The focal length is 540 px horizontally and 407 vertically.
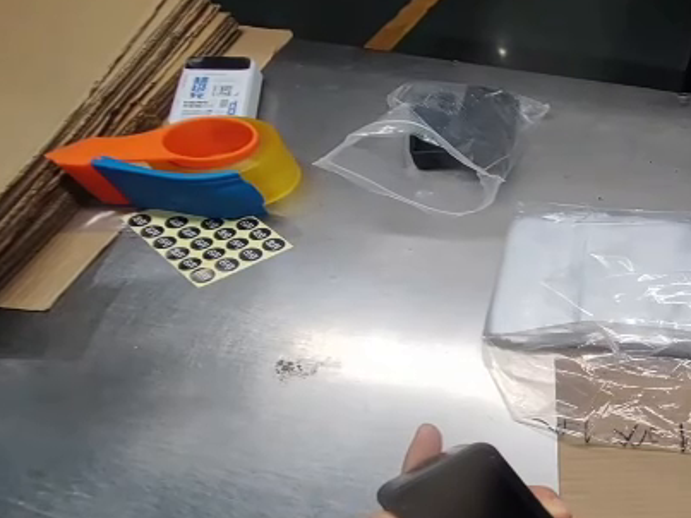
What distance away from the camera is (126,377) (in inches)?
19.55

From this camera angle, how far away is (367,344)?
1.481 ft

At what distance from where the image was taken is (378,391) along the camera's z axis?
41.5cm

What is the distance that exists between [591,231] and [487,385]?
19.6 centimetres

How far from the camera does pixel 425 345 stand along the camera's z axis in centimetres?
43.3

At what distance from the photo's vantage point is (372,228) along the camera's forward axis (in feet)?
1.782

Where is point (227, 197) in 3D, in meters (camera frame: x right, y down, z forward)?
(-0.090, -0.063, 0.581)

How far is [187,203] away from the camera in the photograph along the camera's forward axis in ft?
1.996

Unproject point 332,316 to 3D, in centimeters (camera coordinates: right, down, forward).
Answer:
(-1.3, 6.1, 48.4)

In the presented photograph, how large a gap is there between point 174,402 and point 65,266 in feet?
0.686

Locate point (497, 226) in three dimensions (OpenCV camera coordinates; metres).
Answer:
(0.127, -0.043, 0.501)

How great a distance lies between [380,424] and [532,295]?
0.172 meters

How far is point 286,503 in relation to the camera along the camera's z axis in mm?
373

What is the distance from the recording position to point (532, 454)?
34.1 centimetres

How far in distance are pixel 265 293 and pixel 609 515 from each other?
1.194ft

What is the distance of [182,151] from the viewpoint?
615mm
